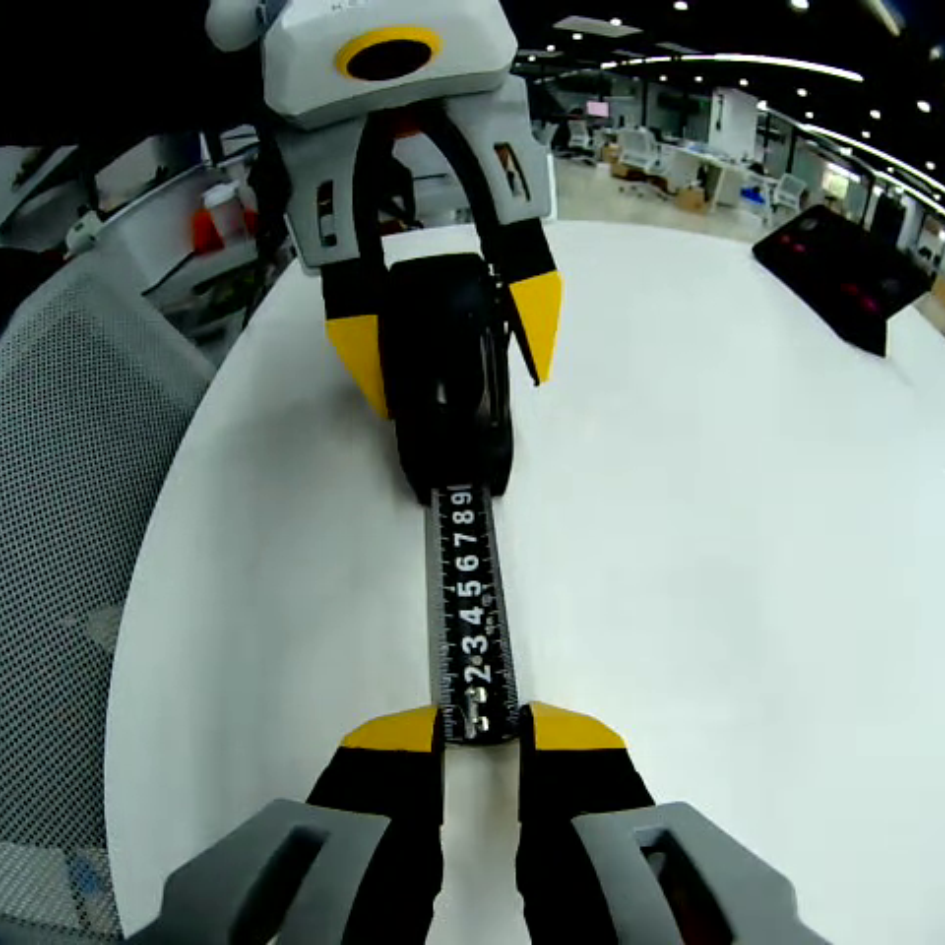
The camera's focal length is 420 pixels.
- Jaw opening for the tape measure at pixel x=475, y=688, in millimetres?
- ~24 millimetres
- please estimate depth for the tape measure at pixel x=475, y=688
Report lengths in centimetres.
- ~11.7 centimetres
